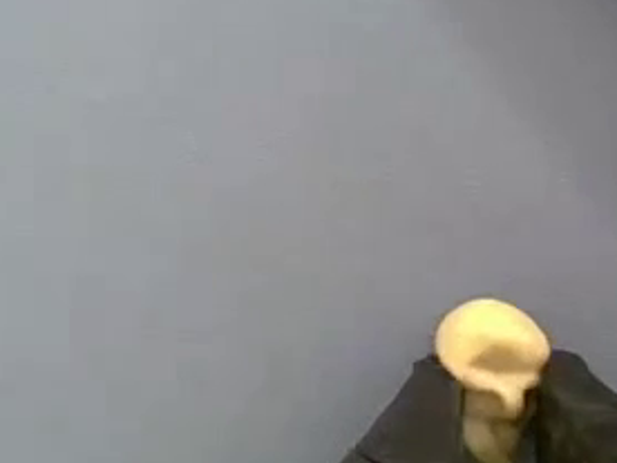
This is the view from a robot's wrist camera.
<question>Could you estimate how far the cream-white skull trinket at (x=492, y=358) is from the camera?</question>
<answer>around 3.8 inches</answer>
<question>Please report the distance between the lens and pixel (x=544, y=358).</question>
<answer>around 3.8 inches</answer>
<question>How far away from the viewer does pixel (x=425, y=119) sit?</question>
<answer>around 4.1 inches</answer>
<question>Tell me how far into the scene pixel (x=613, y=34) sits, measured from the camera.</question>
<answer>around 4.0 inches</answer>
